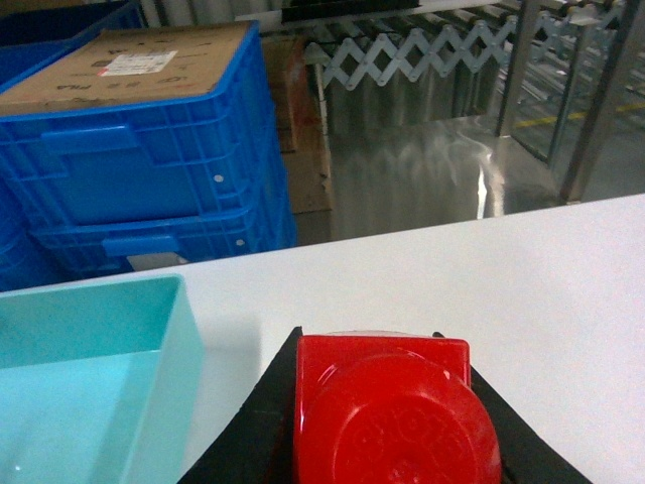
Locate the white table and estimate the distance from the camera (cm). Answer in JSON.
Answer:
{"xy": [504, 292], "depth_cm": 46.4}

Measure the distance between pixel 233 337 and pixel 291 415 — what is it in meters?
0.393

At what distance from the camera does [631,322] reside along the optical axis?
419 mm

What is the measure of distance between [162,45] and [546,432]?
2.546 ft

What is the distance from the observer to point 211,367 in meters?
0.412

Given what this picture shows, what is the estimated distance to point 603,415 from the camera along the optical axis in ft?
1.145

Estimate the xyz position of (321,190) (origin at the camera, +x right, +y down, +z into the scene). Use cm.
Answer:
(-1.7, -16.0, 105.4)

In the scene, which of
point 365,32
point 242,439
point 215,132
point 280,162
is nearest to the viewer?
point 242,439

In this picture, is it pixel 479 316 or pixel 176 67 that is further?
pixel 176 67

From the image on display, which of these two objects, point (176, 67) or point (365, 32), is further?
point (365, 32)

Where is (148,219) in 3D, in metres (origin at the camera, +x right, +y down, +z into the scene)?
(-0.249, -0.045, 0.557)

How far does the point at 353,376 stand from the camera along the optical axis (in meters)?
0.066

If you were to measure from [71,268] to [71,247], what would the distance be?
0.047 metres

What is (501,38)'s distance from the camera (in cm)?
133.4

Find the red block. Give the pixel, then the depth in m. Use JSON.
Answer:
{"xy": [388, 413], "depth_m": 0.061}

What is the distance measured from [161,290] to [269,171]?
0.382 meters

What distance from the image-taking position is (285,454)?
0.068 metres

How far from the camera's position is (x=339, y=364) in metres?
0.073

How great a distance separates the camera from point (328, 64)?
4.309ft
